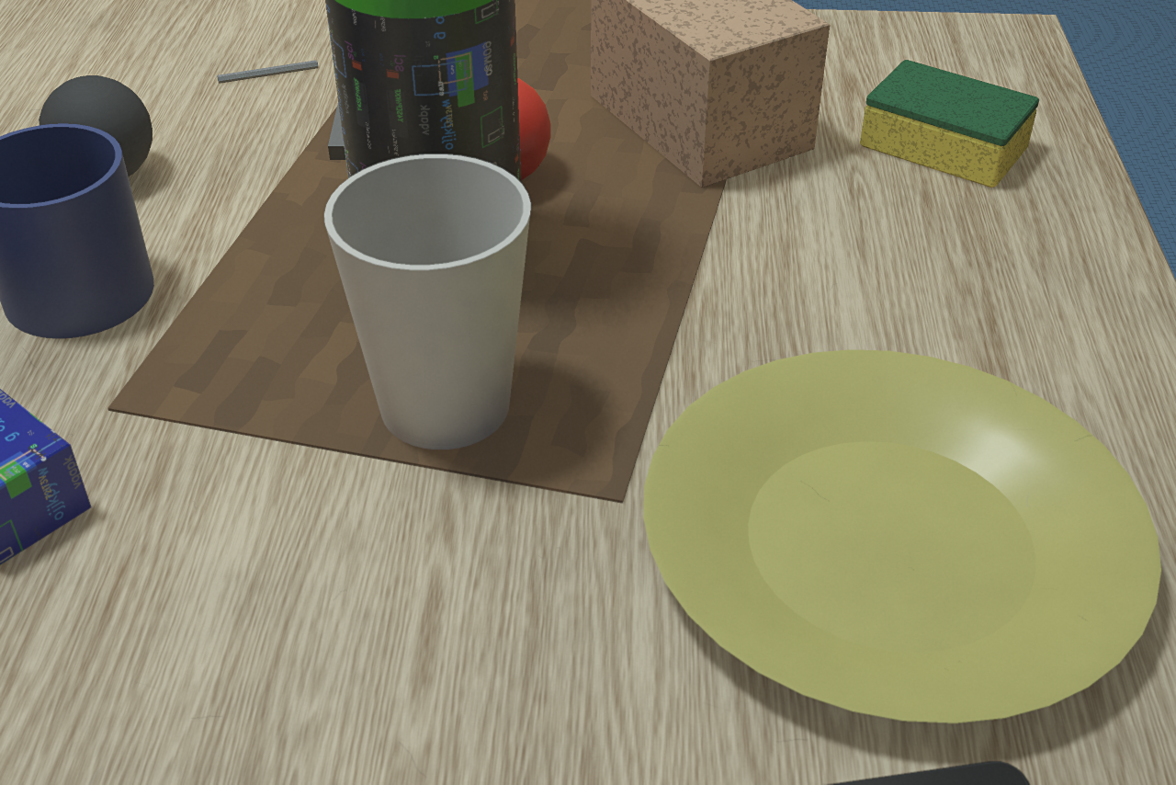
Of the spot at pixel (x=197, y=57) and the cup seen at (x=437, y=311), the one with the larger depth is the spot at pixel (x=197, y=57).
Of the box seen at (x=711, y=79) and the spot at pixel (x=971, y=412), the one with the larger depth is the box seen at (x=711, y=79).
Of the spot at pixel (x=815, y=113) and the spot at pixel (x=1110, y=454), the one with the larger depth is the spot at pixel (x=815, y=113).
